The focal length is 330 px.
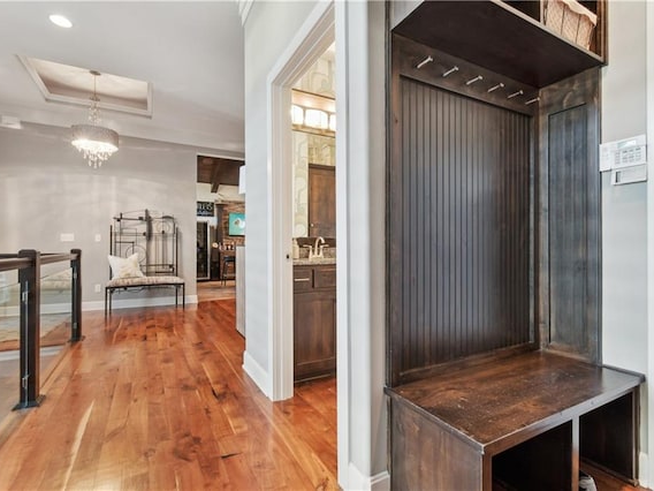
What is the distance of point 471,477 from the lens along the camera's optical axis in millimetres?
1010

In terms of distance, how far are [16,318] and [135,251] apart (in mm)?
3466

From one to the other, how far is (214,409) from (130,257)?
154 inches

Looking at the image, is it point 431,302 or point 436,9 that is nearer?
point 436,9

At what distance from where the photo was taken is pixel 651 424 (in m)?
1.43

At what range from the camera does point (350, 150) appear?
1.36 metres

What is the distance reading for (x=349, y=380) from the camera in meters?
1.37

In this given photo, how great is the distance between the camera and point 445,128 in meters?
1.53

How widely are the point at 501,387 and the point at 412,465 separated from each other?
0.47 meters

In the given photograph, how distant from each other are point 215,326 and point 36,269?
2177 millimetres

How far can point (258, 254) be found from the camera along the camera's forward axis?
2.48 m

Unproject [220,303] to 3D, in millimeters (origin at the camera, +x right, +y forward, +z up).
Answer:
(-1883, 5810, -1027)

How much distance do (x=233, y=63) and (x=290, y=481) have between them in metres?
3.70

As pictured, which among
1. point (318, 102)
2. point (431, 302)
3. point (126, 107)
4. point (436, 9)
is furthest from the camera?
point (126, 107)

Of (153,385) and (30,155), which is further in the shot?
(30,155)

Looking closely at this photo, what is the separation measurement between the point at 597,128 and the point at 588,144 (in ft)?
0.25

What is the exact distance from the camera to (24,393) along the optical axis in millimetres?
2061

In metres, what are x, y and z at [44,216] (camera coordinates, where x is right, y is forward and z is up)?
(-4.16, 4.80, 0.43)

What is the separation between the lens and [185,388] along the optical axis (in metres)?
2.32

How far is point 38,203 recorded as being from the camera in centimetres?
478

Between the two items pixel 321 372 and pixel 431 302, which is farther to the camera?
pixel 321 372

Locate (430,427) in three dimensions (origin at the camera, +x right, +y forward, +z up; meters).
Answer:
(0.35, 1.15, -0.62)

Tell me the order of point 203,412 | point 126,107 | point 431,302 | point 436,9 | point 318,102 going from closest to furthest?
1. point 436,9
2. point 431,302
3. point 203,412
4. point 318,102
5. point 126,107
